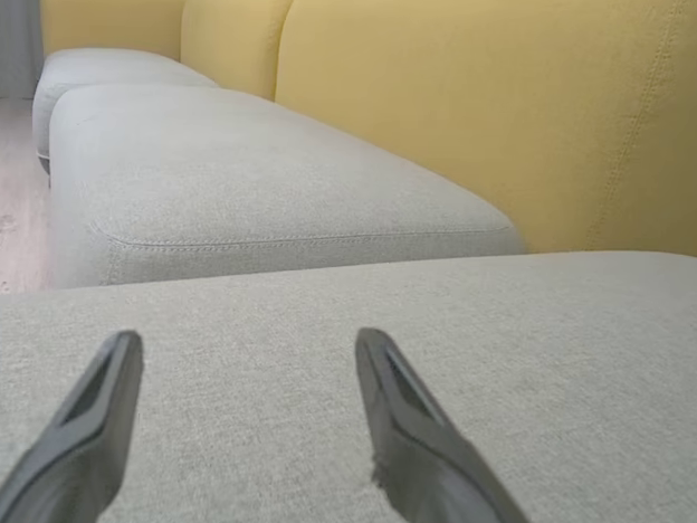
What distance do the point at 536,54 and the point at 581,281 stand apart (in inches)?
17.86

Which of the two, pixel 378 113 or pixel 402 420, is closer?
pixel 402 420

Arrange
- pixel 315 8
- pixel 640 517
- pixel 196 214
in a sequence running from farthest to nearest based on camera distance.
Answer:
pixel 315 8
pixel 196 214
pixel 640 517

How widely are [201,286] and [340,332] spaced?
0.358ft

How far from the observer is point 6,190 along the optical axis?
1559 mm

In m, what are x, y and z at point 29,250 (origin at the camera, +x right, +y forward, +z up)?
(-0.754, 1.194, 0.030)

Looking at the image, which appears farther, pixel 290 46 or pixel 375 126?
pixel 290 46

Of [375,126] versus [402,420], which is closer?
[402,420]

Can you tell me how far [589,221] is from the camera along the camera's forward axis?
0.76 m

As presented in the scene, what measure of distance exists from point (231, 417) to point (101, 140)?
704mm

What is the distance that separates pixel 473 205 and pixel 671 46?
0.879 feet

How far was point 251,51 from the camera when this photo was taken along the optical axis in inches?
67.22

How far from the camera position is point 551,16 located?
0.79 m

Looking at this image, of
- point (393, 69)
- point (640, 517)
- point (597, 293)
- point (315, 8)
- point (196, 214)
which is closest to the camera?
point (640, 517)

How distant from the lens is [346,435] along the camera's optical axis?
22.3cm

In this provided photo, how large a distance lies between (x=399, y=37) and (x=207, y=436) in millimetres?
1004

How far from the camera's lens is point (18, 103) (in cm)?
284.8

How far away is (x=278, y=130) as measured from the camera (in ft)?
3.07

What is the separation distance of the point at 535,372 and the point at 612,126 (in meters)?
0.52

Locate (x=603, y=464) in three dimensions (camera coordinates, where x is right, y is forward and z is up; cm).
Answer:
(10.4, 23.9, -8.4)

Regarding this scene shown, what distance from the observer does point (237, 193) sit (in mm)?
614

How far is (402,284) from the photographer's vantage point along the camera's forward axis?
40.0 centimetres

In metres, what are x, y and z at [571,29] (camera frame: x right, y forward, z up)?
(0.275, 0.762, 0.290)
